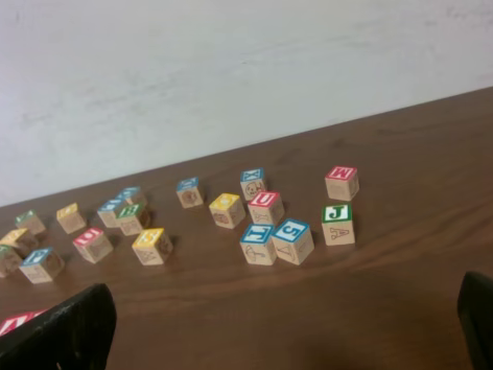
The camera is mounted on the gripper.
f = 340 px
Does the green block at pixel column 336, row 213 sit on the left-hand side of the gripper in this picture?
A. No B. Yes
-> A.
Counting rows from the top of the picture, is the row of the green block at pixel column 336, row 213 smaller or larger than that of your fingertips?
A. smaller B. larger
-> A.
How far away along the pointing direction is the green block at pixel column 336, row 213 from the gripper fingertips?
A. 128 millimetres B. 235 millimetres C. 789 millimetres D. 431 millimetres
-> B.
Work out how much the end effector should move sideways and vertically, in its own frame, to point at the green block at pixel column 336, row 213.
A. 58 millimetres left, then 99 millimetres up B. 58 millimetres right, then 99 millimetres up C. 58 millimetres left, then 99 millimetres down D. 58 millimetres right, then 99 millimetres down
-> D.
